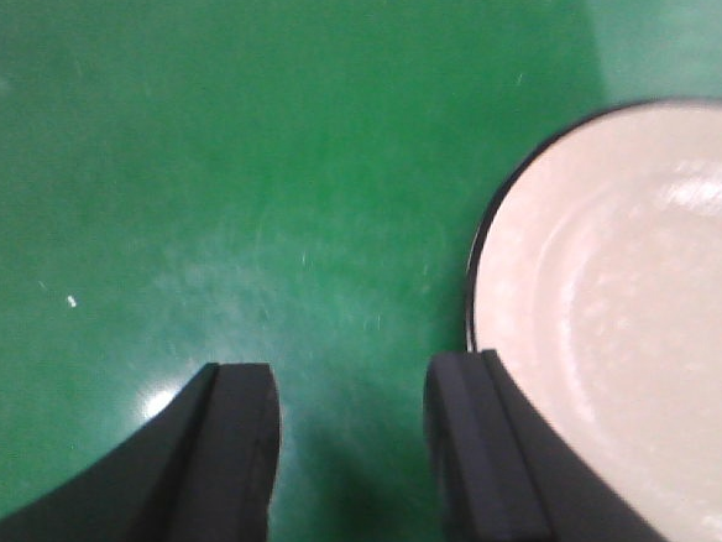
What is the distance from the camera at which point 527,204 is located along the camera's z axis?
0.27m

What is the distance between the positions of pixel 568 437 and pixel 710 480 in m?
0.06

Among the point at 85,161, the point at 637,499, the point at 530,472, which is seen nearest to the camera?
the point at 530,472

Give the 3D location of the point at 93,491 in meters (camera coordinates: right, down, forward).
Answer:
(-0.031, 0.026, 0.072)

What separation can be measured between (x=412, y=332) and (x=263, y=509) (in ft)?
0.66

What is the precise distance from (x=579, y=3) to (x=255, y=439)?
0.36 meters

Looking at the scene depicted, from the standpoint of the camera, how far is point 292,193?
31.1cm

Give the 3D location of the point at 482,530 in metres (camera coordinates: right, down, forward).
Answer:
(0.014, 0.030, 0.073)

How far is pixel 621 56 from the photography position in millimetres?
351

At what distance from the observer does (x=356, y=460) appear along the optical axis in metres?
0.27

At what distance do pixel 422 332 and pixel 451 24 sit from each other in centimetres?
18.7

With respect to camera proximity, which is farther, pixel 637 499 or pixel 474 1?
pixel 474 1

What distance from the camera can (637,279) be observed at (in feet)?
0.92

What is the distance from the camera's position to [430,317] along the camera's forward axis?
0.29m

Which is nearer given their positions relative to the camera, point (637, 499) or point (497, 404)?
point (497, 404)

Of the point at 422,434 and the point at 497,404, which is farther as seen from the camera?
the point at 422,434

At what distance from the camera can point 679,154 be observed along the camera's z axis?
11.30 inches

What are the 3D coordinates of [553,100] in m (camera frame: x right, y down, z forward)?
(0.106, -0.094, 0.338)

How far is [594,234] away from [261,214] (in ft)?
0.52

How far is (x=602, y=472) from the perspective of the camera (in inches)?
9.61

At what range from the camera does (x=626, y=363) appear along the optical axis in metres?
0.27

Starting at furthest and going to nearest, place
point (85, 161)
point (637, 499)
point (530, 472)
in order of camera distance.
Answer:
1. point (85, 161)
2. point (637, 499)
3. point (530, 472)

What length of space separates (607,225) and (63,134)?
0.27 metres
